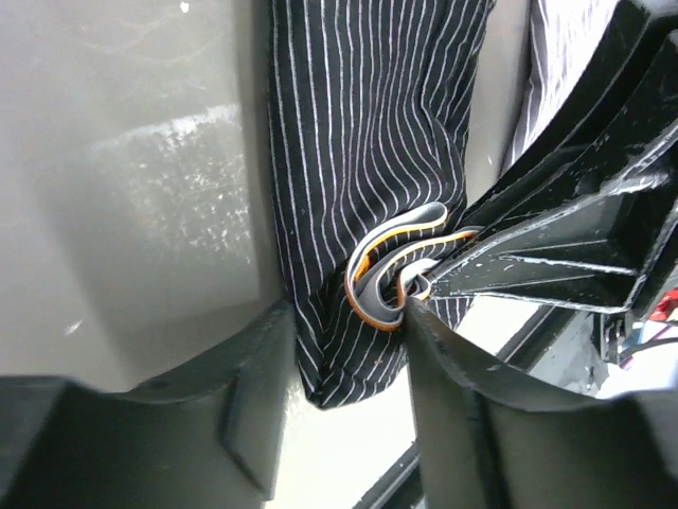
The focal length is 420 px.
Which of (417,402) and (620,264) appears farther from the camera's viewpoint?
(620,264)

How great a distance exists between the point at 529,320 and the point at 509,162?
0.12 metres

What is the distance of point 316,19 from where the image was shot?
127 millimetres

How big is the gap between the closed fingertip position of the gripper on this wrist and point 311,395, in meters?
0.04

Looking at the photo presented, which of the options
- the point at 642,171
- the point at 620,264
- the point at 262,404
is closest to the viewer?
the point at 262,404

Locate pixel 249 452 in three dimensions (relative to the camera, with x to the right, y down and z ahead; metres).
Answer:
(-0.020, 0.042, 0.087)

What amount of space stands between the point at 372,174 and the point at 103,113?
0.09 metres

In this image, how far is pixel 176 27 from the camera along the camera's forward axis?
0.11 m

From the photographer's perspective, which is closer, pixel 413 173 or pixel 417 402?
pixel 417 402

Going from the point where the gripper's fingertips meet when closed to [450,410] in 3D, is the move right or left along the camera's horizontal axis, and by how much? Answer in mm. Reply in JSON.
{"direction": "right", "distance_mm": 20}

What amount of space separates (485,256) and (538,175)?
3.5 cm

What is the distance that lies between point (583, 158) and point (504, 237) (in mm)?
36

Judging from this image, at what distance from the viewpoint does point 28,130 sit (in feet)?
0.32

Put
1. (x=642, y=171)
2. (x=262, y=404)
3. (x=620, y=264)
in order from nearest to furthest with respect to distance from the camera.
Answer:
(x=262, y=404) → (x=642, y=171) → (x=620, y=264)

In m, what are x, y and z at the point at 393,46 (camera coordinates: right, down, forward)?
(0.018, -0.078, 0.153)

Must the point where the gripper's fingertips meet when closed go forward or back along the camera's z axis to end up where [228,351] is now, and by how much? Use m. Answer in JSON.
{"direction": "back", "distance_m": 0.054}

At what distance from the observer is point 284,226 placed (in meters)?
0.14

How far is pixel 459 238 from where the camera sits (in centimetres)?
16.0

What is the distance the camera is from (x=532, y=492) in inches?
2.05

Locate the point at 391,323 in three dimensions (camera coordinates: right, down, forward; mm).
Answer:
(15, 22, 135)

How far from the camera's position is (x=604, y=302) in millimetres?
163

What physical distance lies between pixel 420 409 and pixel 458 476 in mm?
39

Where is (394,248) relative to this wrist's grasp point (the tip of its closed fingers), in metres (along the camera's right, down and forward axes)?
(0.018, -0.022, 0.003)

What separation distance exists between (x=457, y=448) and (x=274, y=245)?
93 mm

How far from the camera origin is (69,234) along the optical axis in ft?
0.35

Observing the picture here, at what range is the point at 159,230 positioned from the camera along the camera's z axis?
0.393 feet

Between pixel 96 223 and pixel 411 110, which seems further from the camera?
pixel 411 110
